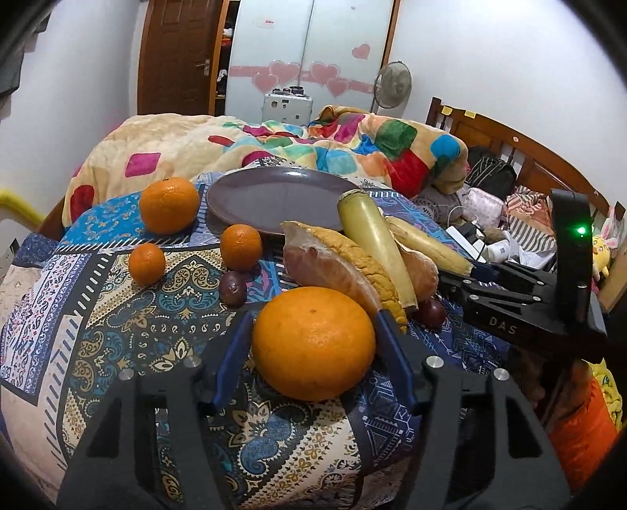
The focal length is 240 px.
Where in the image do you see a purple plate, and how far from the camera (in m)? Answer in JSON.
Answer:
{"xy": [280, 195], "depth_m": 0.294}

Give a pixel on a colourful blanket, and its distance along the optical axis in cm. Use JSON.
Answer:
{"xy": [313, 144], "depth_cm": 65.0}

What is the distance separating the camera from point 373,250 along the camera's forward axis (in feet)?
0.544

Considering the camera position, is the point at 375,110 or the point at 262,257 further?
the point at 375,110

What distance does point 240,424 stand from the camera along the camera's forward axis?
9.3cm

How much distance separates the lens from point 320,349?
9.1cm

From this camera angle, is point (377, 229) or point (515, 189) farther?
point (515, 189)

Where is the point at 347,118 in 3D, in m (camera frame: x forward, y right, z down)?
(0.910, 0.141, -0.573)

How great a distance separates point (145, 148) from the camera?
1.560 ft

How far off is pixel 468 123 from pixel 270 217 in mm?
1546

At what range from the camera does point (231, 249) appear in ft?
0.562

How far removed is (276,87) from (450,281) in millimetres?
2114

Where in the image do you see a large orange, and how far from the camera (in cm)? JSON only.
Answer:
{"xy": [313, 342], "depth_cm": 9.3}

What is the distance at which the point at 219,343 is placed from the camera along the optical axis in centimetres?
8.3

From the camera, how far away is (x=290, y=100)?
1481 millimetres

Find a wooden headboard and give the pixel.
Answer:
[521,156]

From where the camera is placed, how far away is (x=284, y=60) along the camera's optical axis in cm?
153.4

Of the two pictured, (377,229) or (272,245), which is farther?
(272,245)

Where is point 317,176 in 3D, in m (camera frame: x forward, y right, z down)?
(0.345, 0.004, -0.113)

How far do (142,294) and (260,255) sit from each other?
0.335 feet

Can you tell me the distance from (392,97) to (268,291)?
1931 millimetres
